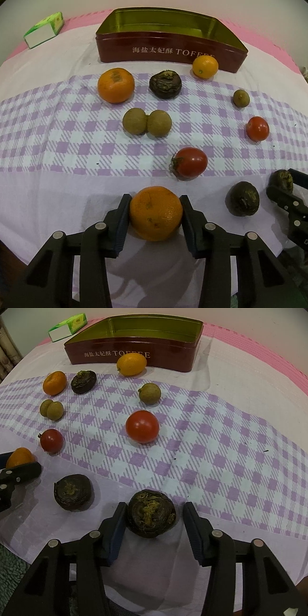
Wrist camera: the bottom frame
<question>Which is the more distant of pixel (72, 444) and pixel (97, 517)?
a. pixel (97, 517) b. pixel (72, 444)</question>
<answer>b. pixel (72, 444)</answer>
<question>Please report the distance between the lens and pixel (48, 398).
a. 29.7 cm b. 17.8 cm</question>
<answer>b. 17.8 cm</answer>
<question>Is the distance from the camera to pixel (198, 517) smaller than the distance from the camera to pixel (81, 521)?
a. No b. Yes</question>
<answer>b. Yes</answer>
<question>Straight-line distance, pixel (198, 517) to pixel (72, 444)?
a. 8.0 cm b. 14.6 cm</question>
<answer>b. 14.6 cm</answer>
